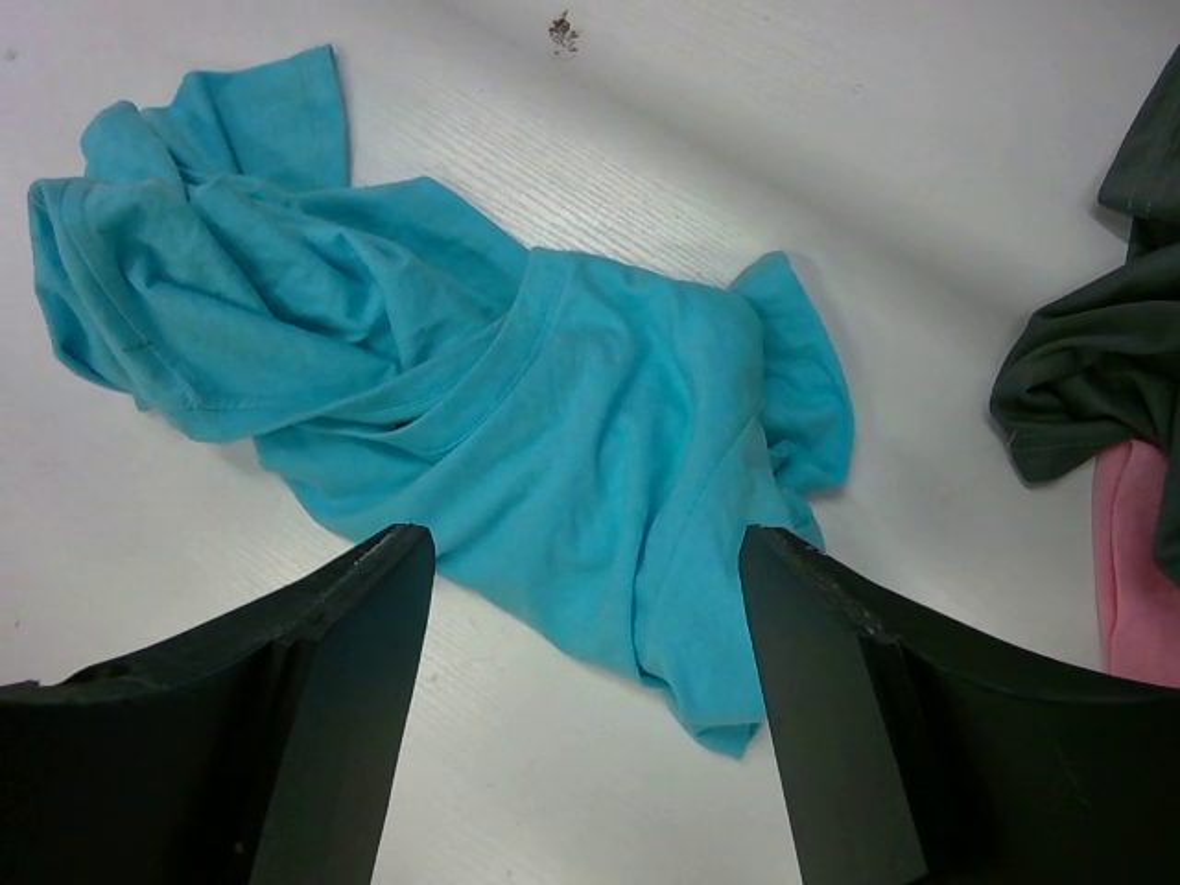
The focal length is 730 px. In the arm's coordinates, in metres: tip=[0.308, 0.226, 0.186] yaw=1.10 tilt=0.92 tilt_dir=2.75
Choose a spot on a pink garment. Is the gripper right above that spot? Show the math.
Pink garment: pixel (1136, 598)
Going straight down, the gripper lands at: (627, 513)
Offset right in the image ≈ 0.209 m
Offset up in the image ≈ -0.038 m
Image right, in the arm's axes = (cos(yaw), sin(yaw)) = (cos(1.10), sin(1.10)) = (0.454, 0.891)
Image up, in the arm's axes = (-sin(yaw), cos(yaw)) = (-0.891, 0.454)
Move = offset right × image right + offset up × image up = 0.209 × (0.454, 0.891) + (-0.038) × (-0.891, 0.454) = (0.129, 0.169) m
Target = tip + move = (0.308, 0.226) + (0.129, 0.169) = (0.437, 0.395) m
Distance to move = √(0.129² + 0.169²) = 0.213 m
Lined up (within 0.02 m)? 0.213 ≥ 0.02, so no
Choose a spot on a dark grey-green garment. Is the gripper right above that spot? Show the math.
Dark grey-green garment: pixel (1088, 382)
Going straight down, the gripper lands at: (627, 513)
Offset right in the image ≈ 0.188 m
Offset up in the image ≈ 0.051 m
Image right, in the arm's axes = (cos(yaw), sin(yaw)) = (cos(1.10), sin(1.10)) = (0.454, 0.891)
Image up, in the arm's axes = (-sin(yaw), cos(yaw)) = (-0.891, 0.454)
Move = offset right × image right + offset up × image up = 0.188 × (0.454, 0.891) + 0.051 × (-0.891, 0.454) = (0.040, 0.191) m
Target = tip + move = (0.308, 0.226) + (0.040, 0.191) = (0.348, 0.417) m
Distance to move = √(0.040² + 0.191²) = 0.195 m
Lined up (within 0.02 m)? 0.195 ≥ 0.02, so no
